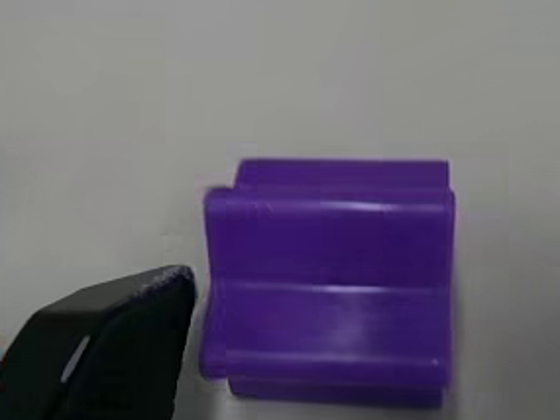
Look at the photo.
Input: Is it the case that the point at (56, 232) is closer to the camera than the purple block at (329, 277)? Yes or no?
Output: no
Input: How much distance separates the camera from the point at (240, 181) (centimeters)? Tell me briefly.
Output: Close to 9.8 centimetres.
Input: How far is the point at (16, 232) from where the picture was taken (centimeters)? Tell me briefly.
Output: 12.7 centimetres or so.
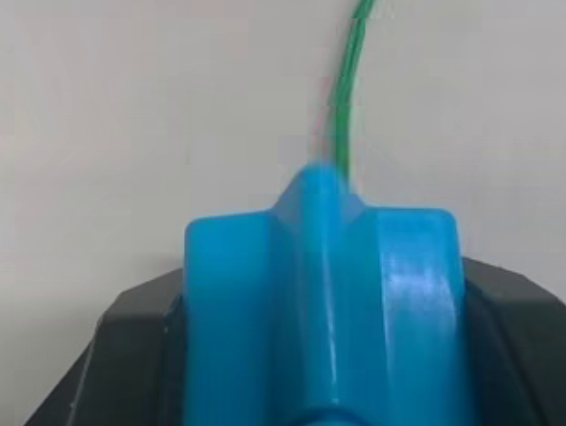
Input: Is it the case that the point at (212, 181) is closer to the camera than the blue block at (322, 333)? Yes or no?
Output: no
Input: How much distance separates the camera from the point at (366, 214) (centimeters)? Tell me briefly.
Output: Close to 8.3 centimetres.
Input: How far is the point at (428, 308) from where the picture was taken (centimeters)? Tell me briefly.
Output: 7.9 centimetres or so.
